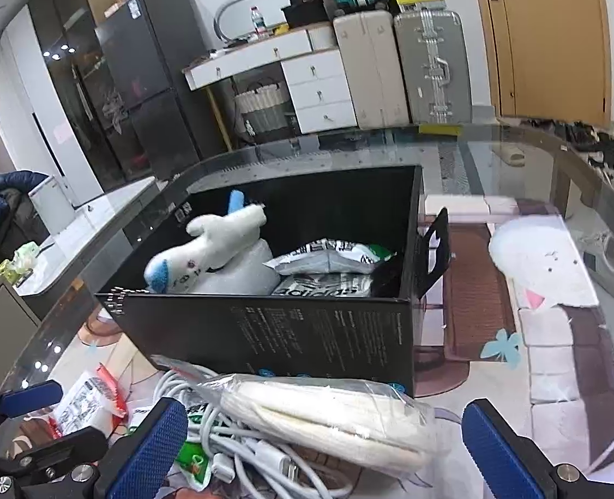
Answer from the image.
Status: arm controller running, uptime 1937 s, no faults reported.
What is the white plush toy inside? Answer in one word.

Box

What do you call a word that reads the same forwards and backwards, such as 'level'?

A word that reads the same in both directions is called a palindrome.

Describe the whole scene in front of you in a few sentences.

An open black box sits on a glass-topped table with a patterned surface, holding a white plush toy and some small packets. In front of it lie a clear bag of white, stick-like items, a tangle of white cable and a few more packets. Behind the table are two upright suitcases, a white desk with drawers and a tall dark cabinet or fridge.

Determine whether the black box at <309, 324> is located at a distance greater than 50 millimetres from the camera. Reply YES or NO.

YES

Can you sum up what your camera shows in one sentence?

The tips of a gripper are facing a cluttered table with an open black box, packets and white cables, in a room with suitcases and furniture behind.

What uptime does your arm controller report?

The arm controller reports an uptime of 1937 s.

